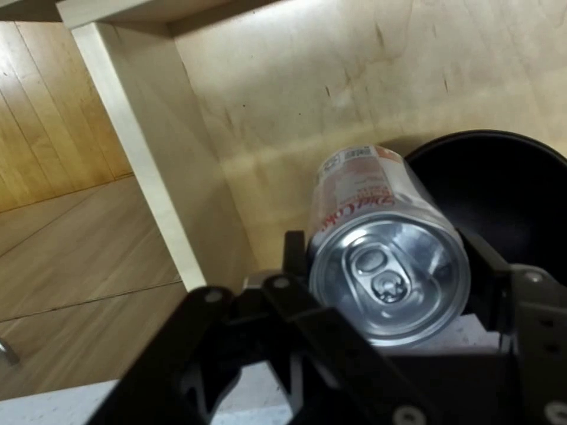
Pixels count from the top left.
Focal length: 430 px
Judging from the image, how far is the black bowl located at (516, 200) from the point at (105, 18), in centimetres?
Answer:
The distance is about 23.1 centimetres.
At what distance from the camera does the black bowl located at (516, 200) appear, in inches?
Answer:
Depth: 9.6 inches.
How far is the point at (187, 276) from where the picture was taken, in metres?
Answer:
Looks like 0.244 metres.
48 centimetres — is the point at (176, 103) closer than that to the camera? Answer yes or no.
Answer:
yes
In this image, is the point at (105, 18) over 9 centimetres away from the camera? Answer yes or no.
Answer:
yes
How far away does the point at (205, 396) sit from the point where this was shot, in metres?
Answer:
Depth: 0.100 metres.
